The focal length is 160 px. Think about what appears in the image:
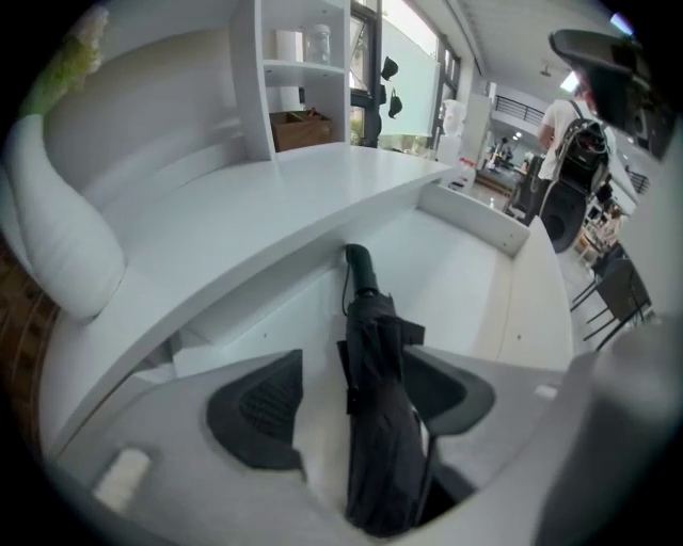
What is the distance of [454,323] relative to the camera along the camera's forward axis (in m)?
0.191

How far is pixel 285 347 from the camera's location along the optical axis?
0.565ft

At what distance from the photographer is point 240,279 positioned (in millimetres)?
91

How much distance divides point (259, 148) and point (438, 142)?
115.88 inches

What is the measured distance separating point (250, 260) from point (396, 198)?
30.1 cm

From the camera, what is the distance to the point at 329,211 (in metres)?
0.129

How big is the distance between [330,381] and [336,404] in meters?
0.025

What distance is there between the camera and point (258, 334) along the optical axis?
0.181 meters

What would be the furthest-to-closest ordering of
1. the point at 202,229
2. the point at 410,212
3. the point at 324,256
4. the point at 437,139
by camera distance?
the point at 437,139, the point at 410,212, the point at 324,256, the point at 202,229

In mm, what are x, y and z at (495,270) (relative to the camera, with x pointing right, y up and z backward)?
(297, 2, -257)

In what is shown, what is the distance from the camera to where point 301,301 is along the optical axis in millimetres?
215

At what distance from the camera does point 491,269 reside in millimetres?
259

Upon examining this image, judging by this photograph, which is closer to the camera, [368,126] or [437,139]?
[368,126]

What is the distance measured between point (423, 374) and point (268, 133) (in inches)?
19.52

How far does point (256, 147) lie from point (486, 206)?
0.608m

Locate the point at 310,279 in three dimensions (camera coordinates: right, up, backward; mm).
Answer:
(-55, -13, -231)

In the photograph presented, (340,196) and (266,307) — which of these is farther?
(266,307)

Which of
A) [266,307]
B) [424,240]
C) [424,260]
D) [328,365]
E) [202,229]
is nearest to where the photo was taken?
[202,229]

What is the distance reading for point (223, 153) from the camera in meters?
0.374

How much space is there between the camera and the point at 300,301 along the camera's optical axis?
21.5cm

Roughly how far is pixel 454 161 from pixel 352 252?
8.005ft

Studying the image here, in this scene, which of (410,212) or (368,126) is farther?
(368,126)

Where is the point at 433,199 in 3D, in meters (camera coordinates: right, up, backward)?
(0.220, 0.183, -0.365)
